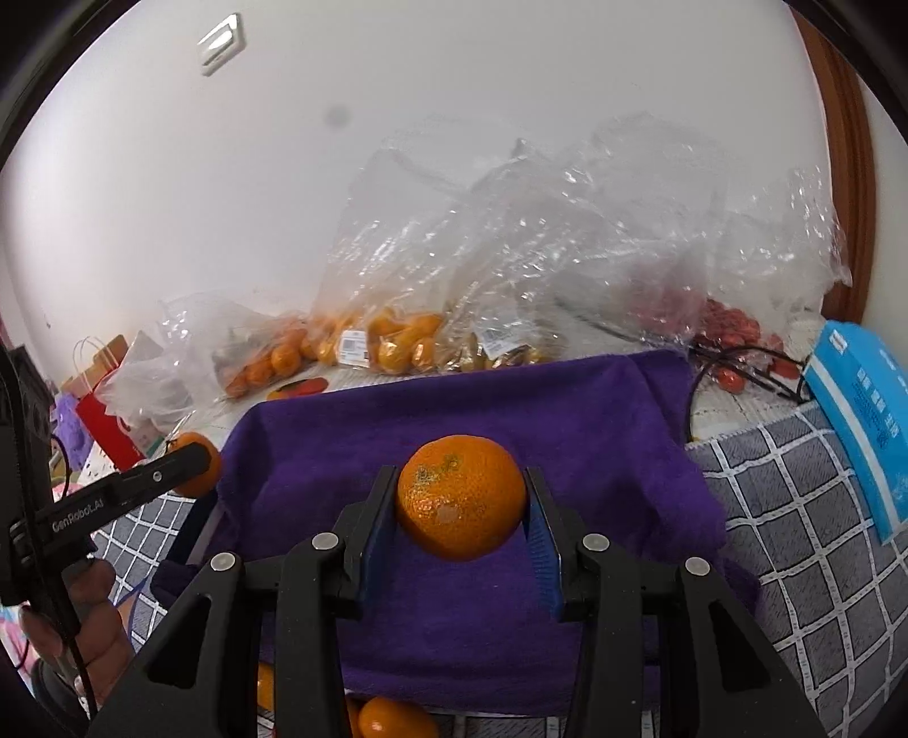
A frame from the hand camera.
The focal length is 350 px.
Q1. In a mirror-image copy of the picture, is the yellow fruit located at column 461, row 493 farther left than the red fruit located at column 730, row 380?
A1. no

Q2. Measuring how far the red fruit located at column 730, row 380 is from the yellow fruit located at column 461, row 493, with the tape's end hooked on the red fruit located at column 730, row 380, which way does the tape run across the photo: left or right?
A2. left

Q3. Moving at the same steady speed straight from the camera, which could the gripper reach last, the red fruit located at column 730, row 380 or the yellow fruit located at column 461, row 493?
A3. the red fruit

